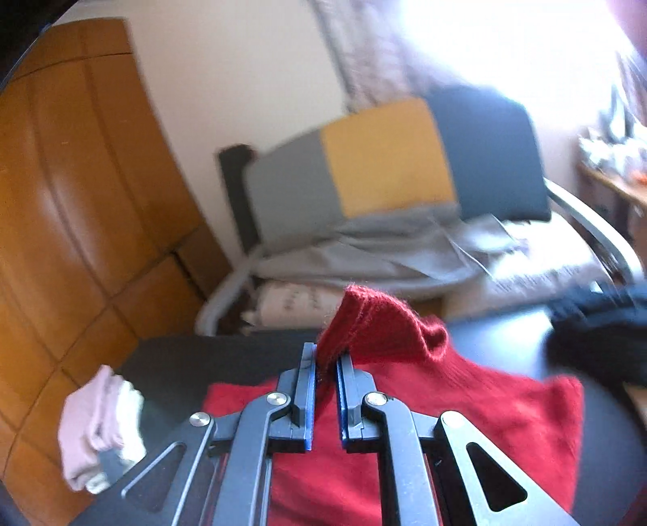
> Estimate the distance from the camera to the chair at (384, 162). (Unit: mm)
694 millimetres
> How far off is the point at (182, 280) from whoever took this picture in mm?
1134 millimetres
> Estimate, in the real 3D scene, the distance from the chair at (384, 162) to the point at (376, 99). (Unit: mm)
299 millimetres
